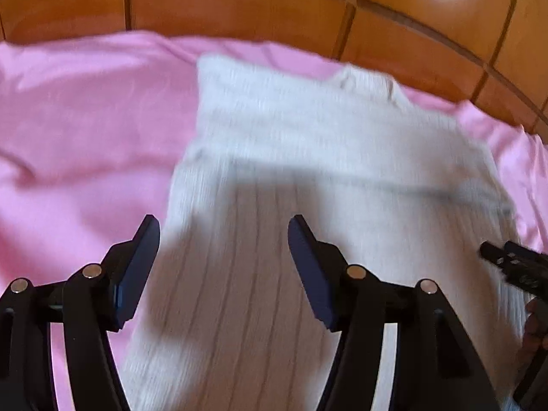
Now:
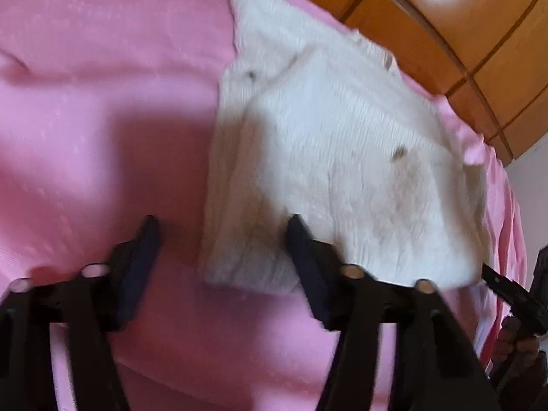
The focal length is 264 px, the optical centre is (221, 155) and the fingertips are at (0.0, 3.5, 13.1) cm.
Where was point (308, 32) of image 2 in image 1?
[271, 92]
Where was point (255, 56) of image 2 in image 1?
[202, 137]
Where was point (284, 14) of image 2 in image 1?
[246, 81]
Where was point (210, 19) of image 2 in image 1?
[177, 105]
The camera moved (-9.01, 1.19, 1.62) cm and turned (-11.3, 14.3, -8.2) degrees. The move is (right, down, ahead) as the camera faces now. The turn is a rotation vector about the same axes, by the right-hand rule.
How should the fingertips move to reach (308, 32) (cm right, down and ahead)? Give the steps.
In image 1: (271, 92)
Lens distortion: too large to triangulate
Depth by eye ≈ 24.0 cm
Right of the camera ≈ 8.9 cm
Down from the camera ≈ -12.6 cm
From the fingertips = (right, down, depth) - fingertips = (8.9, -12.6, 24.0) - (0.0, 3.5, 13.1) = (8.9, -16.1, 10.9) cm
Is that point where the fingertips would close? no
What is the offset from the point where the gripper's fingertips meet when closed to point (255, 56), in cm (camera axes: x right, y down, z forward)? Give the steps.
In image 1: (202, 137)
Lens distortion: small
Corrected for the turn = (202, 137) rotated by (11.3, -14.3, 8.2) degrees = (138, 73)
Disparity in x = 138 - 255 = -117 px
Pixels from centre = 138 - 221 = -83 px
Depth = (focal length · move right - pixels from centre · move ahead) / disparity = (264 · (-9.01) - (-83) · 1.62) / (-117) = (-2378.64 - (-134.46)) / (-117) = -2244.18 / (-117) = 19.2 cm
Right of the camera ≈ 2.6 cm
Down from the camera ≈ -7.6 cm
From the fingertips = (right, down, depth) - fingertips = (2.6, -7.6, 19.2) - (0.0, 3.5, 13.1) = (2.6, -11.1, 6.1) cm
Is that point where the fingertips would close? no
